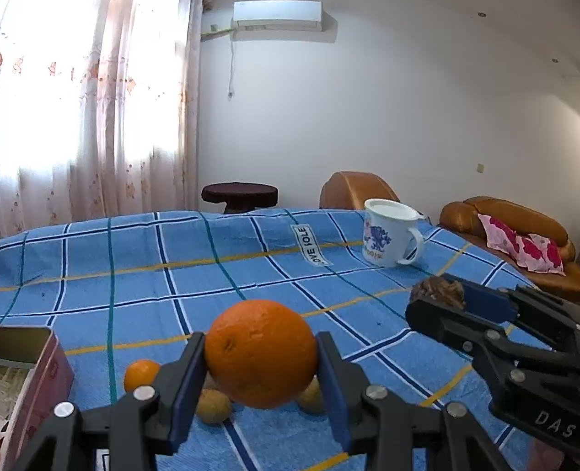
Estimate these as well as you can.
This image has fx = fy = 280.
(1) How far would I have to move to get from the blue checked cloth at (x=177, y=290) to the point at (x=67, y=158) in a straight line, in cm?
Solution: ~118.9 cm.
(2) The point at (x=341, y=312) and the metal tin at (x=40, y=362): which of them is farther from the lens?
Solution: The point at (x=341, y=312).
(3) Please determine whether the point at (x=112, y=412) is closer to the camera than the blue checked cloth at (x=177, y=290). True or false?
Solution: True.
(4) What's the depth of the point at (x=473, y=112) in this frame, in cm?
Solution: ~221.0 cm.
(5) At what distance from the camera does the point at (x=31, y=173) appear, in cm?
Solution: ~76.6 cm.
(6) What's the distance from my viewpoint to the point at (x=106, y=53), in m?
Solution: ~0.983 m.
